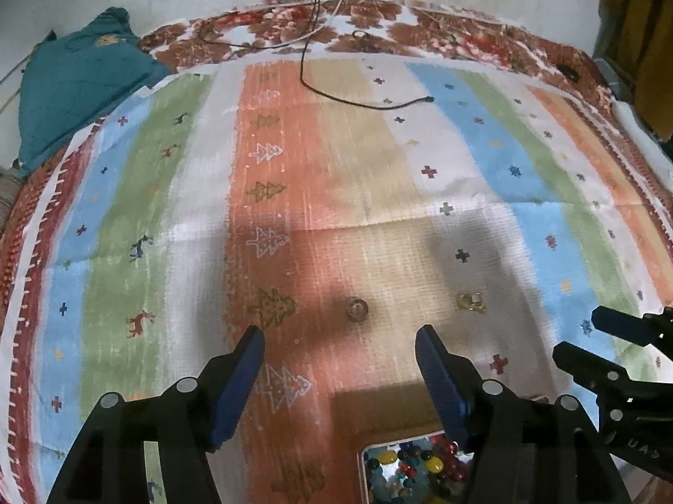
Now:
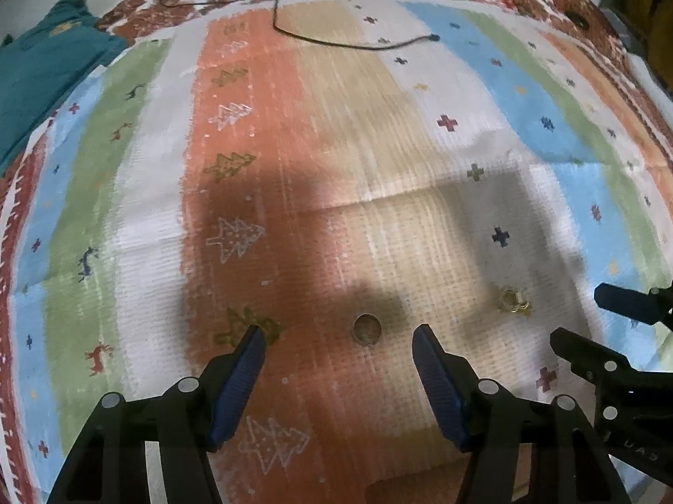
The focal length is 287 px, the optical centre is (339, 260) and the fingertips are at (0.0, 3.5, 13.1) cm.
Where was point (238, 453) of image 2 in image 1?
[254, 393]
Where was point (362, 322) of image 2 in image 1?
[355, 305]
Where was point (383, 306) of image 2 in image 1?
[369, 297]
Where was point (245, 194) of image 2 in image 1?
[277, 212]
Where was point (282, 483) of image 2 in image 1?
[285, 422]
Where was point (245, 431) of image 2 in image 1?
[262, 375]
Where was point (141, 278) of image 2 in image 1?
[190, 263]
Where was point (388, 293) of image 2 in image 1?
[374, 288]
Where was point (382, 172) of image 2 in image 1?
[376, 206]
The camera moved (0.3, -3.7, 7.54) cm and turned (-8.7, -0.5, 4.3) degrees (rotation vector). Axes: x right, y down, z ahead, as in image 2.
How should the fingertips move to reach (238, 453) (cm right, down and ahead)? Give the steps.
In image 1: (254, 393)
Lens distortion: too large to triangulate
Depth by eye: about 13.3 cm
Right of the camera: about -5.9 cm
Down from the camera: about 11.4 cm
Offset = (right, down, depth) - fingertips = (-5.9, 11.4, 13.3) - (0.0, 3.5, 13.1) = (-5.9, 7.9, 0.2) cm
Would the fingertips close on that exact spot? no
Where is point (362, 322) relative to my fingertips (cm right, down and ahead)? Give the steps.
In image 1: (355, 305)
Lens distortion: small
Corrected for the turn = (355, 305) rotated by (8.7, 0.5, -4.3) degrees = (359, 260)
Parallax in y = 260 - 322 = -62 px
Pixels from centre = 260 - 260 = 0 px
Depth = (focal length * move down - pixels from centre * move ahead) / parallax = (287 * (-3.7) - 0 * 7.54) / (-62) = (-1061.9 - 0) / (-62) = -1061.9 / (-62) = 17.1 cm
Right of the camera = (x - centre x) * depth / focal length = (362 - 339) * 17.1 / 287 = 1.4 cm
Down from the camera = (y - centre y) * depth / focal length = (322 - 260) * 17.1 / 287 = 3.7 cm
Offset = (right, down, depth) - fingertips = (1.4, 3.7, 17.1) - (0.0, 3.5, 13.1) = (1.4, 0.2, 4.0) cm
Would the fingertips close on that exact spot? no
